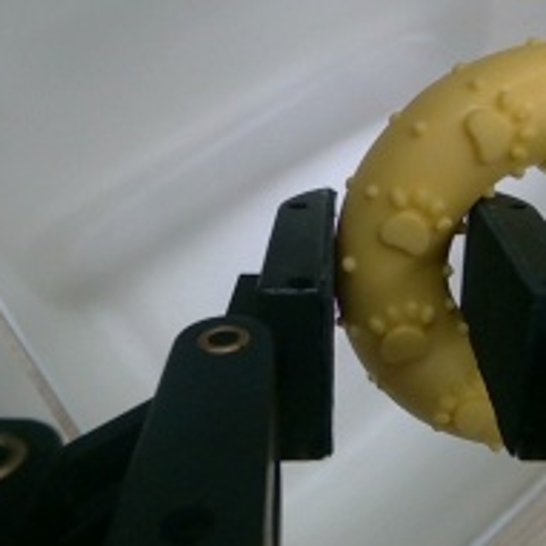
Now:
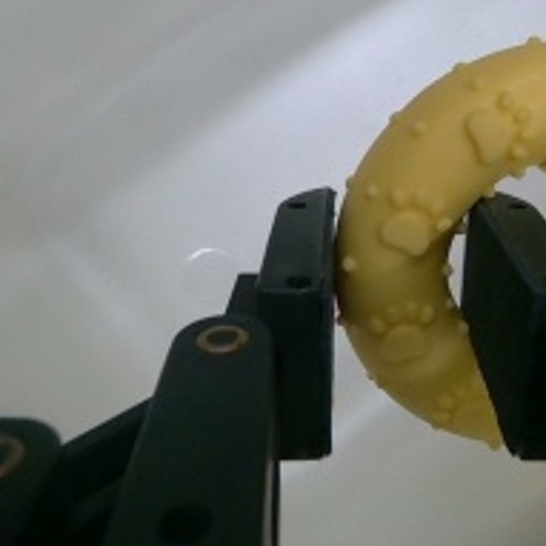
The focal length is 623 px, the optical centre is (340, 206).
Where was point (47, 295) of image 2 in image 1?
[81, 350]
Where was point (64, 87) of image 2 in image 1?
[113, 181]
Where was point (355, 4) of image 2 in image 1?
[344, 128]
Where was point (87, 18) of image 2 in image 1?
[138, 129]
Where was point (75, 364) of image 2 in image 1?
[100, 410]
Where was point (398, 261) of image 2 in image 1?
moved
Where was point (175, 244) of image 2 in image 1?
[191, 311]
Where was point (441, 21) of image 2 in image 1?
hidden
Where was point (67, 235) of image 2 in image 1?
[102, 300]
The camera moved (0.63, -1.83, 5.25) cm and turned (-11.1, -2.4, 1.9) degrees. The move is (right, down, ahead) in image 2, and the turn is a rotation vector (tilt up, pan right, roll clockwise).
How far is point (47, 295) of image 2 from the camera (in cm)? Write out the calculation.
Same point in image 1: (81, 350)
Lens distortion: small
Corrected for the turn = (81, 350) rotated by (11.1, 2.4, -1.9) degrees = (120, 233)
Parallax in x = 120 - 47 = 73 px
Pixels from centre = 120 - 340 = -220 px
Depth = (focal length * move right - pixels from centre * move ahead) / parallax = (623 * 0.63 - (-220) * 5.25) / 73 = (392.49 - (-1155)) / 73 = 1547.49 / 73 = 21.2 cm
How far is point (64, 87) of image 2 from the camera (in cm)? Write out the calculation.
Same point in image 1: (113, 181)
Lens distortion: small
Corrected for the turn = (113, 181) rotated by (11.1, 2.4, -1.9) degrees = (134, 66)
Parallax in x = 134 - 64 = 70 px
Pixels from centre = 134 - 340 = -206 px
Depth = (focal length * move right - pixels from centre * move ahead) / parallax = (623 * 0.63 - (-206) * 5.25) / 70 = (392.49 - (-1081.5)) / 70 = 1473.99 / 70 = 21.1 cm
